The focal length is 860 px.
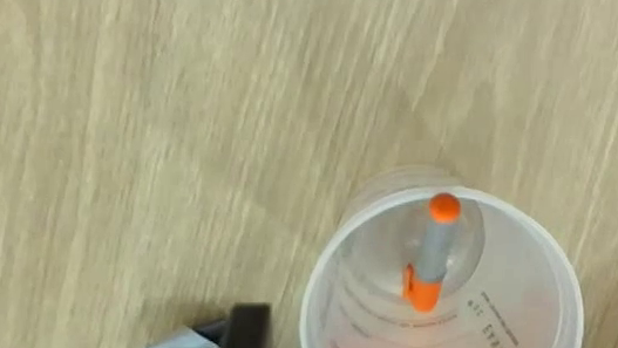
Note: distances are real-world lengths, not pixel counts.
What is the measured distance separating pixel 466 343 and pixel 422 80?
0.368 feet

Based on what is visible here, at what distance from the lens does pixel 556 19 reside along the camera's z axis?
1.189ft

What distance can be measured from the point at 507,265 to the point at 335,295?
0.070 meters

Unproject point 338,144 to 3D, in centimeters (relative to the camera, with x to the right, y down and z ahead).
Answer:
(1.3, -1.2, 37.2)

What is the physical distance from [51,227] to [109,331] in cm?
5.3

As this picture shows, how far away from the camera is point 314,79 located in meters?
0.367

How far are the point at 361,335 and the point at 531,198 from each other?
0.333ft

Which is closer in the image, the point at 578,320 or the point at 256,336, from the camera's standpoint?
the point at 256,336

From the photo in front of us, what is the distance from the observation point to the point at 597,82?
36.7 centimetres

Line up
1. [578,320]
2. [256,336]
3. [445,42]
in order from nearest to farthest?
1. [256,336]
2. [578,320]
3. [445,42]

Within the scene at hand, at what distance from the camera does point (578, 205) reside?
14.83 inches

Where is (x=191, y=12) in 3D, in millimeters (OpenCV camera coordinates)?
(-48, -66, 363)

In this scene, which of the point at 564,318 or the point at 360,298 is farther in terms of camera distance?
the point at 360,298

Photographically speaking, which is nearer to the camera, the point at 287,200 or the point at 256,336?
the point at 256,336

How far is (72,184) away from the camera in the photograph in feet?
1.238

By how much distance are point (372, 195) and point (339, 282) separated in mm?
40

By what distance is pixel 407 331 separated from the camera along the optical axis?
1.163ft

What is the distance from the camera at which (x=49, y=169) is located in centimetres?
37.6

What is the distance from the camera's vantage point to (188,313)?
386 mm

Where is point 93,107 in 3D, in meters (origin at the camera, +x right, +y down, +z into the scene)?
(-0.091, -0.028, 0.371)

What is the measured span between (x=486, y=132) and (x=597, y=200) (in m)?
0.059

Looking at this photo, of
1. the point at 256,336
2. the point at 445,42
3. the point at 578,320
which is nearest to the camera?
the point at 256,336

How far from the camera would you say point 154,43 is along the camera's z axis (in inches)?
14.41
